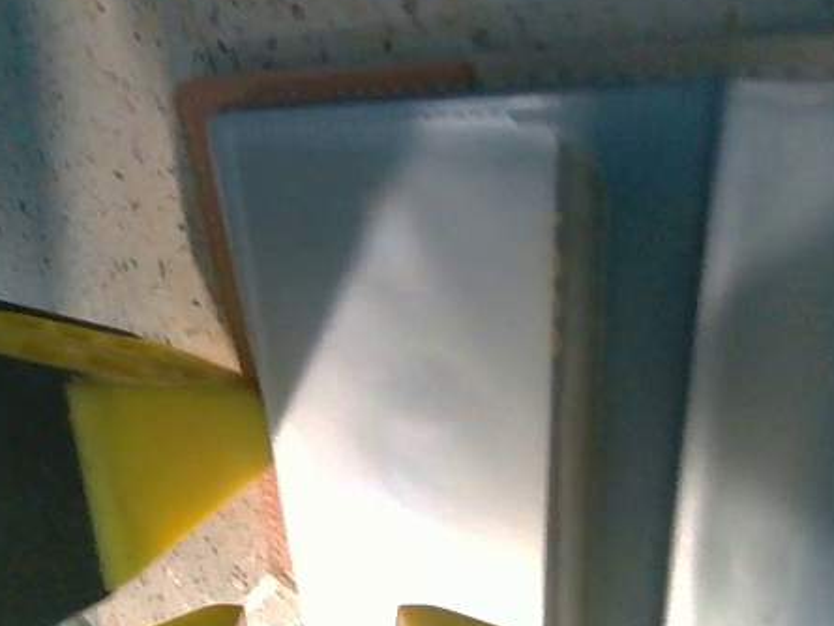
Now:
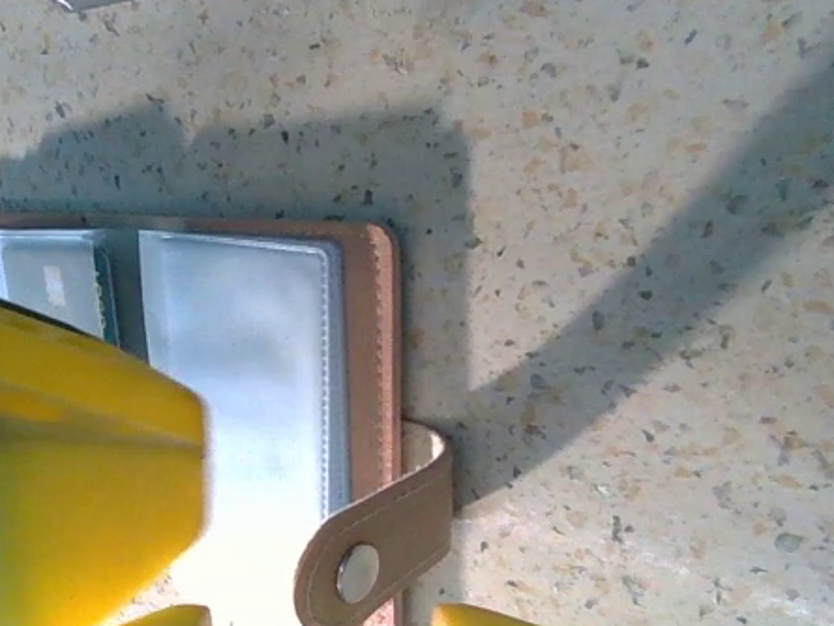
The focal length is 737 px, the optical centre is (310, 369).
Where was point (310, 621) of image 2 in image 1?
moved
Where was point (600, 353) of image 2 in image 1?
out of view
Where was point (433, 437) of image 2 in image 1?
out of view
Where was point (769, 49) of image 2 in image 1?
out of view
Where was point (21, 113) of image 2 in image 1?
out of view
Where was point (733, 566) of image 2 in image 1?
out of view
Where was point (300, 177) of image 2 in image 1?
out of view
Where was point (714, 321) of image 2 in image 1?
out of view
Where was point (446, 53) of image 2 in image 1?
out of view
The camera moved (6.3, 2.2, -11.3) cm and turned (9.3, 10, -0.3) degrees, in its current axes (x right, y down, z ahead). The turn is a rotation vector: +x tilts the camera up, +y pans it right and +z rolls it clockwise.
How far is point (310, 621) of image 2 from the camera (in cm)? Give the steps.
Same point in image 1: it moved, so can't triangulate
Depth ≈ 11.1 cm
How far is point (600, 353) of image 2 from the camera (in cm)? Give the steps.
Same point in image 1: out of view, so can't triangulate
Depth ≈ 12.4 cm
